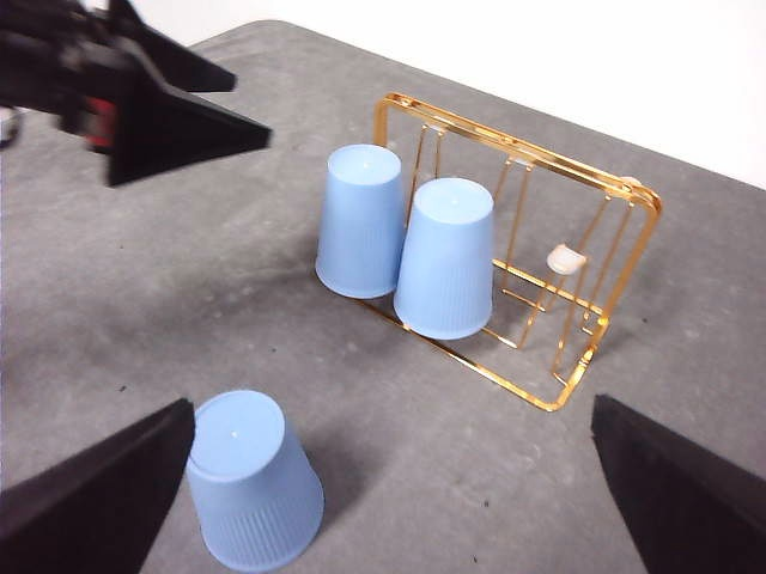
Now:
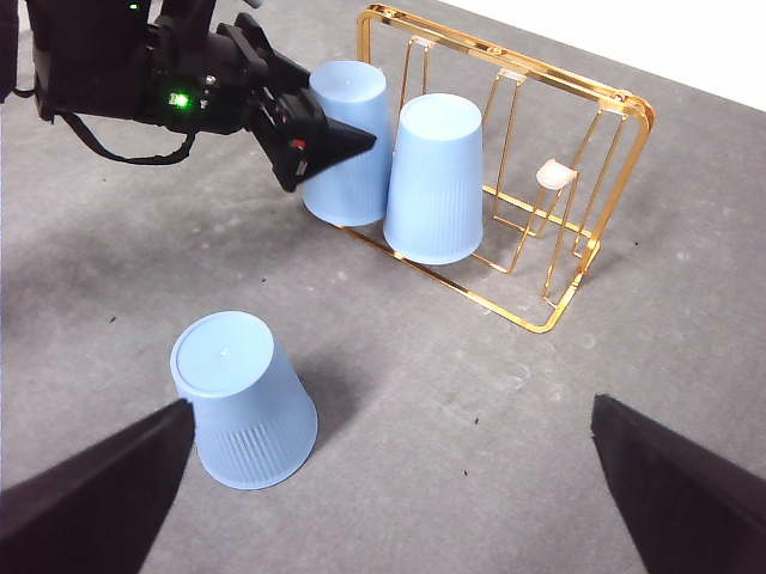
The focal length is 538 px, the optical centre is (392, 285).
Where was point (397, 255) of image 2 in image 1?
[406, 326]
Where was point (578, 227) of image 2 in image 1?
[588, 303]
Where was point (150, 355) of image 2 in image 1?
hidden
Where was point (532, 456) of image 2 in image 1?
[544, 543]
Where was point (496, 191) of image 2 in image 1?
[505, 266]
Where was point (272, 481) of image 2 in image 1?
[276, 564]
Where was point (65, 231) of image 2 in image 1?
[81, 297]
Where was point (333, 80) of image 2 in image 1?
[352, 164]
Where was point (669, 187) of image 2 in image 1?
[675, 263]
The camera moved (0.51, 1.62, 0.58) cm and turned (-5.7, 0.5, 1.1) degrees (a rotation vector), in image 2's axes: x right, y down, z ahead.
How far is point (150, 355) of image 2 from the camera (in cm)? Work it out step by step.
In image 1: hidden, so can't triangulate
Depth ~ 42.3 cm
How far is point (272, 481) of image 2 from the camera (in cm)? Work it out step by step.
In image 1: (276, 564)
Lens distortion: small
With the camera's turn undone = (276, 564) rotated by (5.7, -0.5, -1.1) degrees = (281, 502)
Parallax in y = 502 - 481 = 21 px
Pixels from centre = 502 - 285 = 217 px
Depth = (focal length * move down - pixels from centre * move ahead) / parallax = (538 * 1.62 - 217 * 0.58) / 21 = (871.56 - 125.86) / 21 = 745.7 / 21 = 35.5 cm
